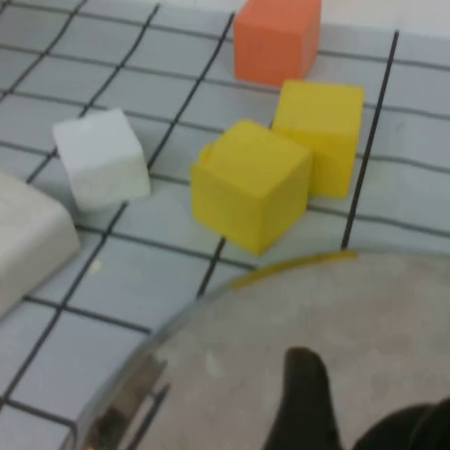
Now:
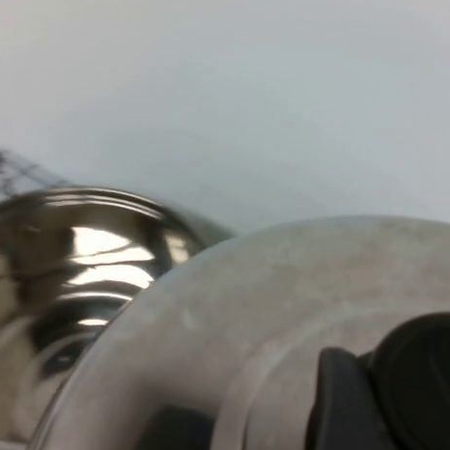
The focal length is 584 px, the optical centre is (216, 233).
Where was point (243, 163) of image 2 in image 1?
out of view
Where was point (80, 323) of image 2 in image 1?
out of view
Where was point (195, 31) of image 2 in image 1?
out of view
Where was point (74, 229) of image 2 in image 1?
out of view
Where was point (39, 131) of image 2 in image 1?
out of view
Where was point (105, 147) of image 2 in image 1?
out of view
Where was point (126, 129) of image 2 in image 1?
out of view
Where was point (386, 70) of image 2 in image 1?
out of view
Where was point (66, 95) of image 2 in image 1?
out of view
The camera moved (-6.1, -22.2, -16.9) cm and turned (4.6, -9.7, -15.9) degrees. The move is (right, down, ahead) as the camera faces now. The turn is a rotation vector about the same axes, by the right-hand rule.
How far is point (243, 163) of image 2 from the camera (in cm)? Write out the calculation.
In image 1: out of view, so can't triangulate
Estimated depth ≈ 51.3 cm
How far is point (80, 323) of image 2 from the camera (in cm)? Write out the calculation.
In image 1: out of view, so can't triangulate
Estimated depth ≈ 49.1 cm
